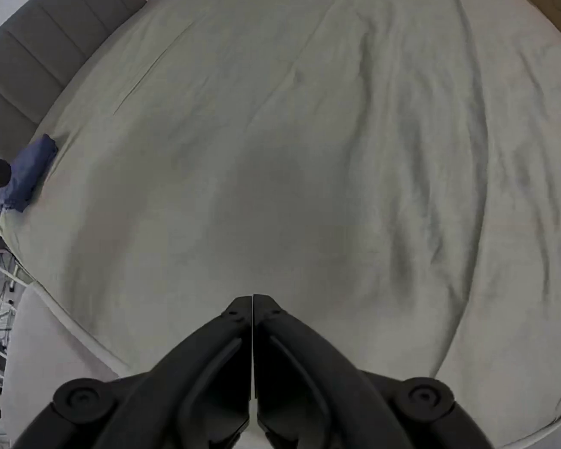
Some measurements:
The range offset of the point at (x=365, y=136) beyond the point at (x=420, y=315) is 5.0 centimeters.
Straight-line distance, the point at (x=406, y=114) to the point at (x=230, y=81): 20.2 centimeters.
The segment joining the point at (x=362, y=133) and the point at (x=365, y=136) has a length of 0.4 centimeters.
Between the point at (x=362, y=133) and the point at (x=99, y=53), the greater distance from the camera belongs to the point at (x=99, y=53).
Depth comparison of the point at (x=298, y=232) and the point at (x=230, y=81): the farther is the point at (x=230, y=81).
